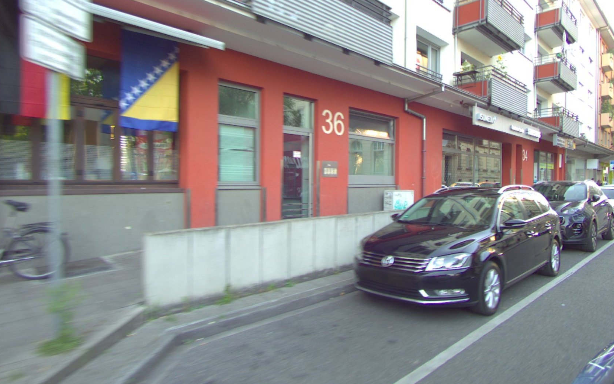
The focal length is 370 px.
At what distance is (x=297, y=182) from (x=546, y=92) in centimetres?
1920

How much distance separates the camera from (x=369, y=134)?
10.5 m

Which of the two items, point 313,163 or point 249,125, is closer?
point 249,125

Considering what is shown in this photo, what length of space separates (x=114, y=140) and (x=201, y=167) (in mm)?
1493

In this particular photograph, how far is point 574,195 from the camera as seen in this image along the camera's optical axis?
9103mm

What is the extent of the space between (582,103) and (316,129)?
30257mm

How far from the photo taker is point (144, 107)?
5.94 metres

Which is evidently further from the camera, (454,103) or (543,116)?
(543,116)

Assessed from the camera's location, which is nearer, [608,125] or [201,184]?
[201,184]

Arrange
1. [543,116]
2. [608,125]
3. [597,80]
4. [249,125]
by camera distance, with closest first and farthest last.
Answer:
[249,125]
[543,116]
[597,80]
[608,125]

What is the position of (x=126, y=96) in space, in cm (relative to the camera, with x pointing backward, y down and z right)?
(-570, -144, -284)

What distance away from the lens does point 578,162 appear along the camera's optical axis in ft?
94.3

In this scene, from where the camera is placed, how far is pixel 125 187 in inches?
244

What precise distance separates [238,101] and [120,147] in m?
3.22

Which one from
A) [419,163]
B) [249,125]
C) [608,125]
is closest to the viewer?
[249,125]

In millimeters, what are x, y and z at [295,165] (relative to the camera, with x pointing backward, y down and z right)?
(-10417, -736, -314)

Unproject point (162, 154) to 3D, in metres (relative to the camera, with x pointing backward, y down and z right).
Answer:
(-6.93, -0.69, -2.76)

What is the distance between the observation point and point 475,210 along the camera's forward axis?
23.0 feet

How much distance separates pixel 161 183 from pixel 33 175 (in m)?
1.88

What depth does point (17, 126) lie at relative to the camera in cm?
925

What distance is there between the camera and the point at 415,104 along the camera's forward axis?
38.9 ft

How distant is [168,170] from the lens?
7127 millimetres

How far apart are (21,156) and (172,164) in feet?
7.56
